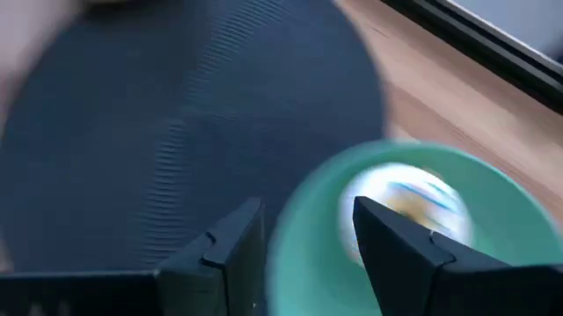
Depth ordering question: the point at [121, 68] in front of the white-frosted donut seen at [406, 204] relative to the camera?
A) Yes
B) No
B) No
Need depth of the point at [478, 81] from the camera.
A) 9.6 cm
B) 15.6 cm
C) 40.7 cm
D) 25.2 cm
D) 25.2 cm
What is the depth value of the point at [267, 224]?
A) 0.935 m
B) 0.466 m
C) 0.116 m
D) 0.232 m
D) 0.232 m
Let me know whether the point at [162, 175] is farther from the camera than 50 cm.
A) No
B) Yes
A) No
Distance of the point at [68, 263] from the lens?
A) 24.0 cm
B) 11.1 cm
A) 24.0 cm
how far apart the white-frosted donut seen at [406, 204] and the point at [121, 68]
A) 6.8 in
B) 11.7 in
B) 11.7 in
